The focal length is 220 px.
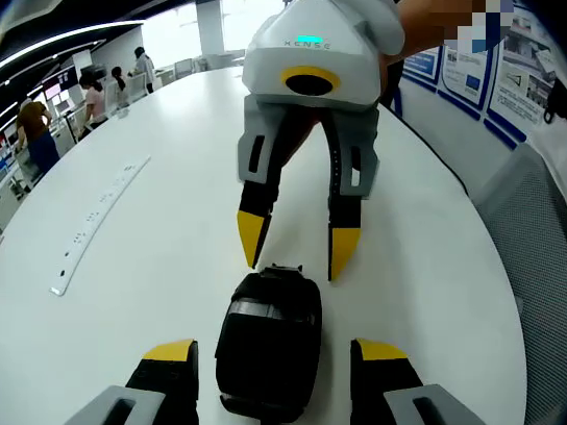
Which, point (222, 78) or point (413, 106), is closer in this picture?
point (222, 78)

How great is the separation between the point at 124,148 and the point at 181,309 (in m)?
0.478

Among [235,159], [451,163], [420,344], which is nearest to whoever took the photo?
[420,344]

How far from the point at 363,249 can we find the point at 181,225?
19.9 centimetres

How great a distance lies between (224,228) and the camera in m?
0.229

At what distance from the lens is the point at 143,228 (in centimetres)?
23.2

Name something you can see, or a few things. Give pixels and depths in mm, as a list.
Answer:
- black tape (269,346): 69 mm

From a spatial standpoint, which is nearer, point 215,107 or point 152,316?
point 152,316

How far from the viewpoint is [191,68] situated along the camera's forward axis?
12.255ft

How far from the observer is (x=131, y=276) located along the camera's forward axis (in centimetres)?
18.4

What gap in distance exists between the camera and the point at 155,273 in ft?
0.617

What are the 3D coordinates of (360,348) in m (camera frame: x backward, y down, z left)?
(-0.085, 0.063, -0.037)

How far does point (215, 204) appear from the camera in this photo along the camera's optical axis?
10.09 inches

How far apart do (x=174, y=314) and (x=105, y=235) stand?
0.171 meters

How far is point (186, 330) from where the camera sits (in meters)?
0.149

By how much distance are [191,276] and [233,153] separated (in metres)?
0.223

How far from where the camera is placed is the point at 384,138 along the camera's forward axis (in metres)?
0.406

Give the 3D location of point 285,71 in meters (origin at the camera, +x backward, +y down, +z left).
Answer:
(-0.092, -0.069, -0.001)
